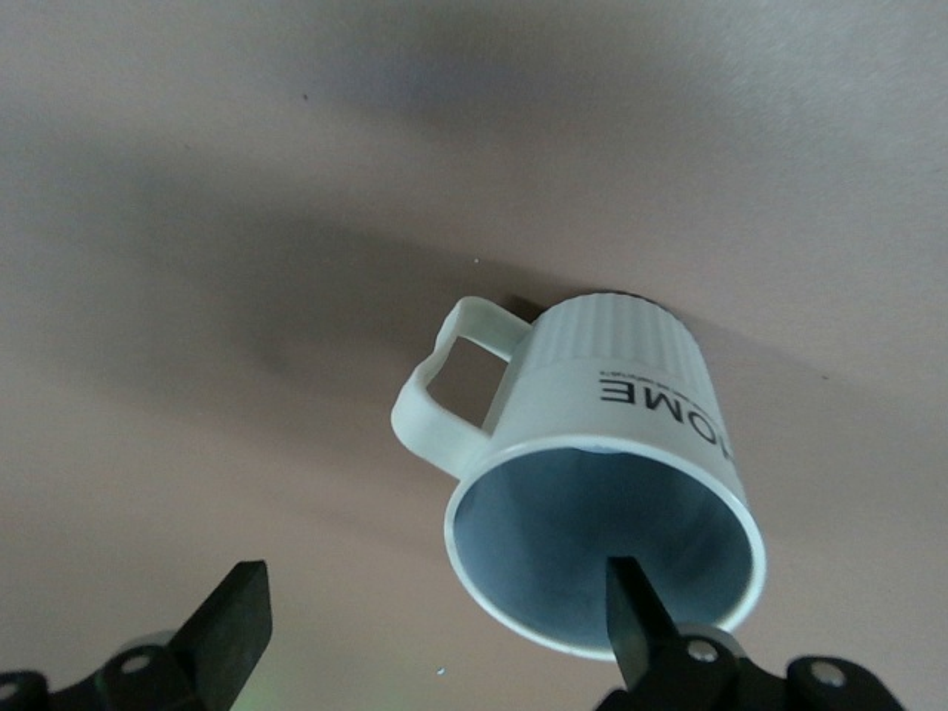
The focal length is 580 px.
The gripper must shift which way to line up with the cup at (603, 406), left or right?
right
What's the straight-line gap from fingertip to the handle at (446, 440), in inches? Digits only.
1.5
